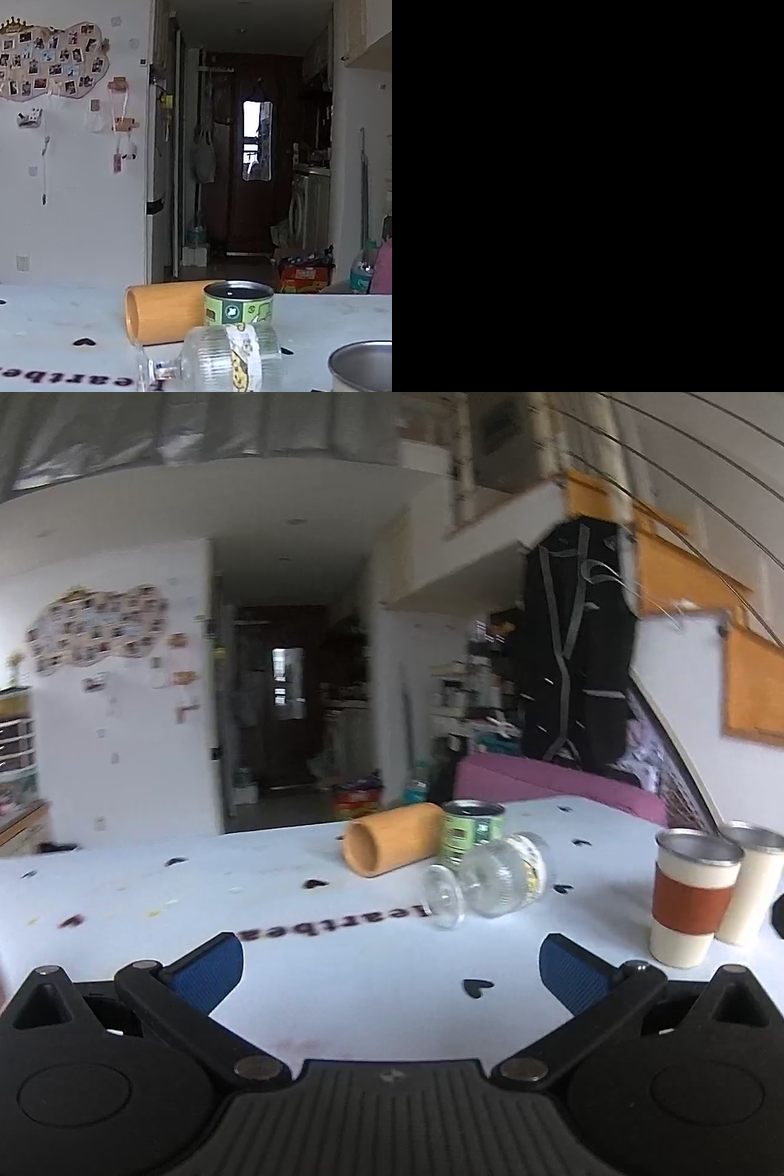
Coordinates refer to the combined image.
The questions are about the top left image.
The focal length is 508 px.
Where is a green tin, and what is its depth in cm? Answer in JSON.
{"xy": [239, 304], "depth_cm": 51.3}
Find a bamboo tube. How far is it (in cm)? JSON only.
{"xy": [168, 311], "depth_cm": 58.5}
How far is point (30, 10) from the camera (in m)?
2.538
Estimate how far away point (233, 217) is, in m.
4.861
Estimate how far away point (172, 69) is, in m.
3.409
